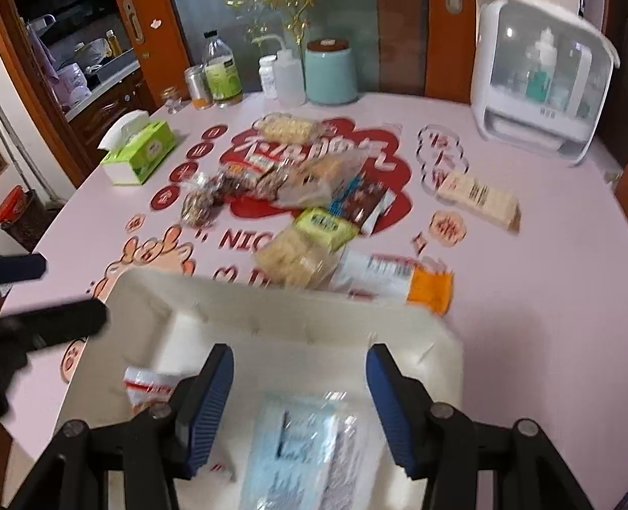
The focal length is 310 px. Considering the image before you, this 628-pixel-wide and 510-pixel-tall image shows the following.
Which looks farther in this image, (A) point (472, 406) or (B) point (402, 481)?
(A) point (472, 406)

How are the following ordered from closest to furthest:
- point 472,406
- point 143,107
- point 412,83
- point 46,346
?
1. point 46,346
2. point 472,406
3. point 412,83
4. point 143,107

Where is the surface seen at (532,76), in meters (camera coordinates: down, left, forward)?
(-0.320, -0.390, 0.376)

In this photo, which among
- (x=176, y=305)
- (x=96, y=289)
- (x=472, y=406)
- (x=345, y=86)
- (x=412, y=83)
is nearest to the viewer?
(x=472, y=406)

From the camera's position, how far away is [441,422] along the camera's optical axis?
7.2cm

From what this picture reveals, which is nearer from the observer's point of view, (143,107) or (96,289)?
(96,289)

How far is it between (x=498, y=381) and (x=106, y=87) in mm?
1863

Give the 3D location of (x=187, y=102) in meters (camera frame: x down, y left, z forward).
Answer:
(-0.429, 0.346, 0.733)

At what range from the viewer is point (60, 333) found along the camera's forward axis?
0.084 meters

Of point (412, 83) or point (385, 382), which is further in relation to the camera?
point (412, 83)

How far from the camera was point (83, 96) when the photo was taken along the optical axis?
1049 millimetres

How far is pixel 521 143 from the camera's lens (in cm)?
46.9

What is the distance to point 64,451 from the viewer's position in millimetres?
48

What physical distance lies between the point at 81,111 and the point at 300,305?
1.563m

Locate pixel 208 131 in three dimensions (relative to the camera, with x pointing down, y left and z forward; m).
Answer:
(-0.267, 0.222, 0.597)

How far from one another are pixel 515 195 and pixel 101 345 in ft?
1.897

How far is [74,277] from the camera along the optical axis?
1.274 feet

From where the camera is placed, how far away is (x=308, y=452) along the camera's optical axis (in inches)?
8.26

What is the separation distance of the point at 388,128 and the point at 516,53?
0.959ft

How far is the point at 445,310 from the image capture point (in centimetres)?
30.0

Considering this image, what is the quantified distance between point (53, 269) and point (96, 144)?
3.869ft

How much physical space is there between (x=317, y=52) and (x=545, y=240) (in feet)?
1.726

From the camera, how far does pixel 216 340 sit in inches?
12.15
